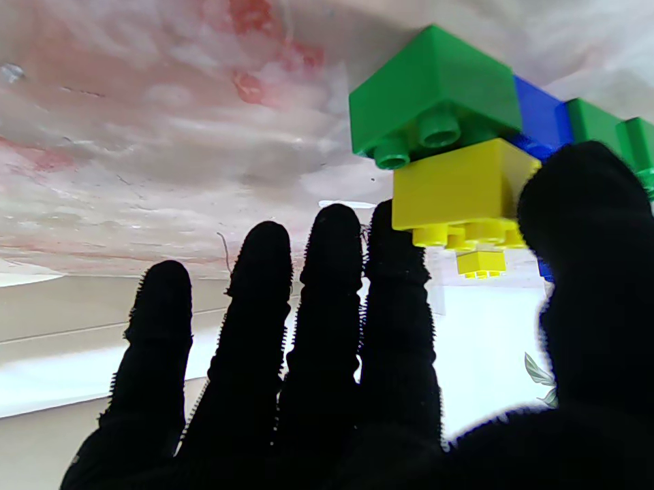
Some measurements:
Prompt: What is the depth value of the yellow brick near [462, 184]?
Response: Approximately 9.6 cm.

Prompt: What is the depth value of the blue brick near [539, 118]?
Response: Approximately 10.8 cm.

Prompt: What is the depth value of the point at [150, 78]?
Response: Approximately 9.9 cm.

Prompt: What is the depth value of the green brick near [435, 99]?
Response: Approximately 8.4 cm.

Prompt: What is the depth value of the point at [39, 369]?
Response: Approximately 38.5 cm.

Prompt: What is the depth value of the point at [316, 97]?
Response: Approximately 11.1 cm.

